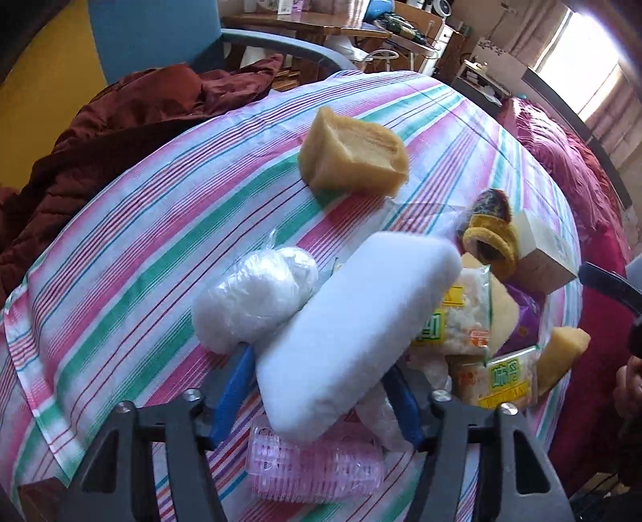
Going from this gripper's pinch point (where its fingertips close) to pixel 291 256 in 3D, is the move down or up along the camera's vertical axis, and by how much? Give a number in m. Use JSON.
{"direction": "up", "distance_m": 0.047}

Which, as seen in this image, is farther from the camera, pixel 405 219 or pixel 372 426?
pixel 405 219

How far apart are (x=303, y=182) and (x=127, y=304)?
16.0 cm

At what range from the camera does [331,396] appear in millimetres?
73

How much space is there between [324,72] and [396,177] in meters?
0.454

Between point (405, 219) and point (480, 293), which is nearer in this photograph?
point (480, 293)

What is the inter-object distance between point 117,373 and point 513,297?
0.297m

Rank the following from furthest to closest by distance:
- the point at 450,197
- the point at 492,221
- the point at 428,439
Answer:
the point at 450,197 > the point at 492,221 > the point at 428,439

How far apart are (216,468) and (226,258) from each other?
13.1 cm

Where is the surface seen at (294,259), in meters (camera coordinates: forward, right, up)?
(0.128, -0.011, 0.011)

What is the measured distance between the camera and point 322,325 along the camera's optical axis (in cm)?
9.6

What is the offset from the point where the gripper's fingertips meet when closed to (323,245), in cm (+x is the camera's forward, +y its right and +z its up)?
(3.9, 0.6, 5.9)

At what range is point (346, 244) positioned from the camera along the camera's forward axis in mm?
173

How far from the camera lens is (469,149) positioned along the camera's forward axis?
0.906 feet

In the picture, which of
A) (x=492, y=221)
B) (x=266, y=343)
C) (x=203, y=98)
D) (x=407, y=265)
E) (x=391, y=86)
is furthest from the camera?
(x=391, y=86)

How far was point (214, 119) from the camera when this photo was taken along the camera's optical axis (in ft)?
0.692

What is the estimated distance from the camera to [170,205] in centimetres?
15.9

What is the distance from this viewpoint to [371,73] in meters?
0.328

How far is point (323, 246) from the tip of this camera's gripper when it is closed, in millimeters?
70

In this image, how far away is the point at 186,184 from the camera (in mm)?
169

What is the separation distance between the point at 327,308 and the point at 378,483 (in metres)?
0.091

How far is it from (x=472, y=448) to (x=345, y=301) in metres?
0.158

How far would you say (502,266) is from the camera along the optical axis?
16.7cm

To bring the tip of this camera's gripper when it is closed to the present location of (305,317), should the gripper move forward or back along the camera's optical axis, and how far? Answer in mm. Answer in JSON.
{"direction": "back", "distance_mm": 23}

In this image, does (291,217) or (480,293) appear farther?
(291,217)

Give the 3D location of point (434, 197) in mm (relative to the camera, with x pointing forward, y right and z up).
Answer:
(212, 117, 82)

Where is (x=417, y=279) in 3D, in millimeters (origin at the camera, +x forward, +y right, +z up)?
(79, 35, 0)
